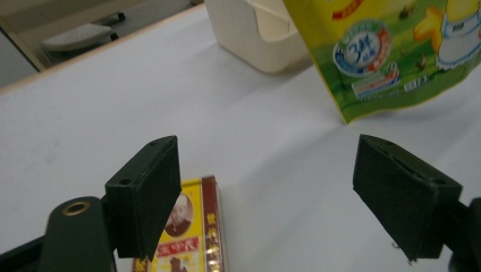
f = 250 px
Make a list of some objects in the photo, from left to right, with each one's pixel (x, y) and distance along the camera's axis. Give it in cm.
- yellow red box: [191, 240], 16.2 cm
- beige plastic bin: [261, 33], 31.2 cm
- yellow green plastic pouch: [371, 56], 19.0 cm

